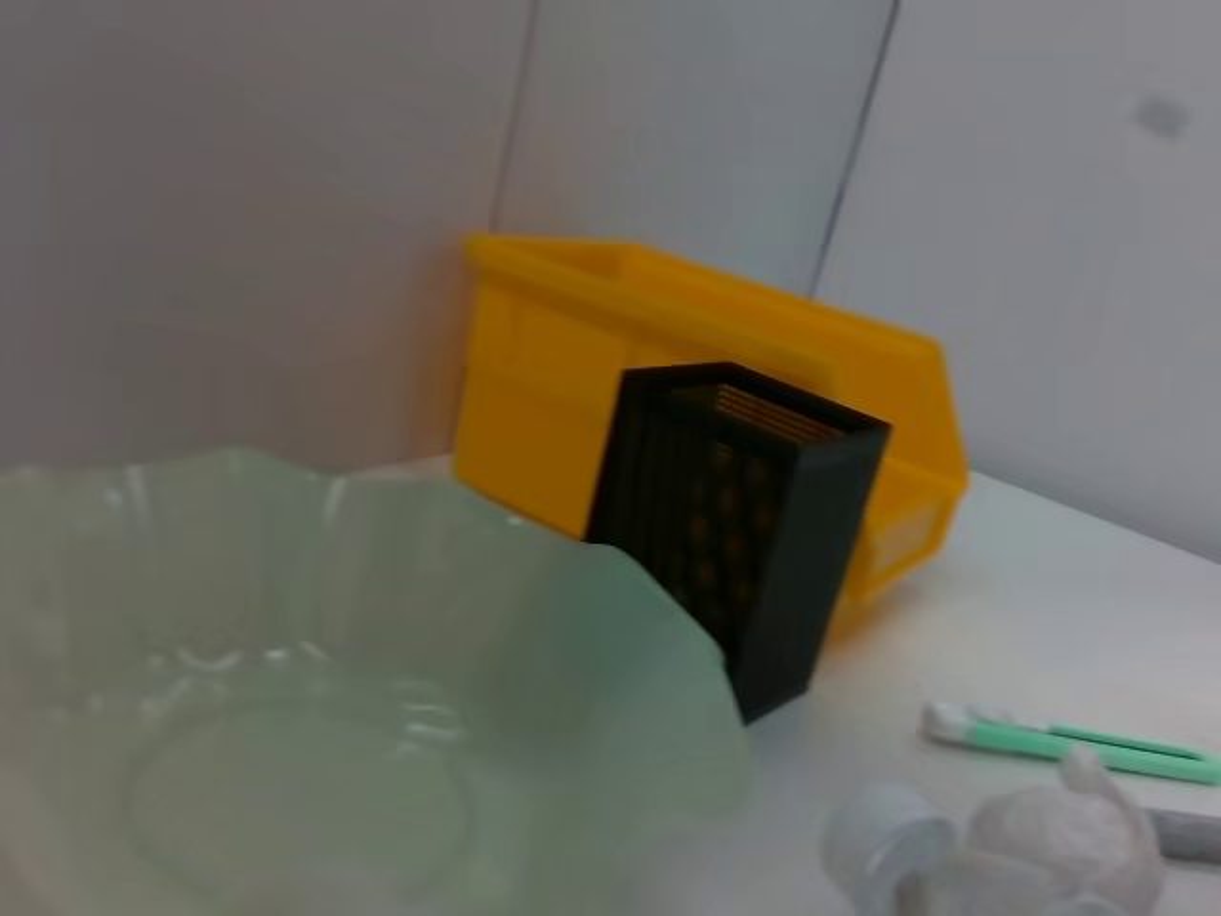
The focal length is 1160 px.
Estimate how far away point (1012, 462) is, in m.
0.872
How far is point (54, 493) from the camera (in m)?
0.339
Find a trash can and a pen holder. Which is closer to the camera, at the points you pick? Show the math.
Trash can: pixel (556, 382), depth: about 51.8 cm
Pen holder: pixel (735, 537), depth: about 37.6 cm
Comparison: 37.6 < 51.8
Answer: pen holder
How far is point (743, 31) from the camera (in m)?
0.692
